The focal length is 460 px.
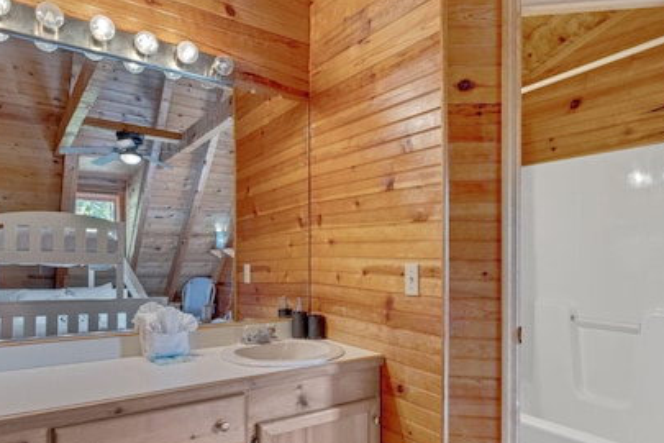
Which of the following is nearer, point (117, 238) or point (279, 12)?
point (117, 238)

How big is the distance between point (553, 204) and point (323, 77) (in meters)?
1.52

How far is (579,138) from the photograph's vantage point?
2.55 m

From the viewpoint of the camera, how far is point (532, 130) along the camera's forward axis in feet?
9.22

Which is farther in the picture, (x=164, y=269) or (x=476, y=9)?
(x=164, y=269)

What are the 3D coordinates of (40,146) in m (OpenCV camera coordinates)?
(-1.04, -0.26, 1.70)

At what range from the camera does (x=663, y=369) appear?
2.15 meters

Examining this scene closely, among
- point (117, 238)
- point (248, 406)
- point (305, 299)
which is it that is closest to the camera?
point (248, 406)

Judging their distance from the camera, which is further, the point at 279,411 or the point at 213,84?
the point at 213,84

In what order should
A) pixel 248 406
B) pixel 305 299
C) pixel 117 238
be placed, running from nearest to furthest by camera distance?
pixel 248 406
pixel 117 238
pixel 305 299

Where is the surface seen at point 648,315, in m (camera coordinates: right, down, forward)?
(1.60, 0.48, 2.23)

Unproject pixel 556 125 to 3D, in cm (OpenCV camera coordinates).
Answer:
(132, -55, 267)

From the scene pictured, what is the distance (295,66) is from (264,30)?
21 centimetres

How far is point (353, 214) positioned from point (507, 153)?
684 millimetres

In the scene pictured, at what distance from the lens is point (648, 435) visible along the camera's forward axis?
7.05 ft

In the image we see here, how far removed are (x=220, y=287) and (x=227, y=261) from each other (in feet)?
0.41

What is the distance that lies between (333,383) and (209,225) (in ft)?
2.97

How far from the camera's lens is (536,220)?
2.73 m

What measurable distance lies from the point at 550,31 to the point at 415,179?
1.65 metres

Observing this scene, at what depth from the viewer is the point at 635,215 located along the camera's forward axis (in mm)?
2303

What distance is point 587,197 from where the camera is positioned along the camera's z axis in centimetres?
250

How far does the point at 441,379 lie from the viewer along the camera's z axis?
1.49 m

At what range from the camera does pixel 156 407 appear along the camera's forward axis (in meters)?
1.28
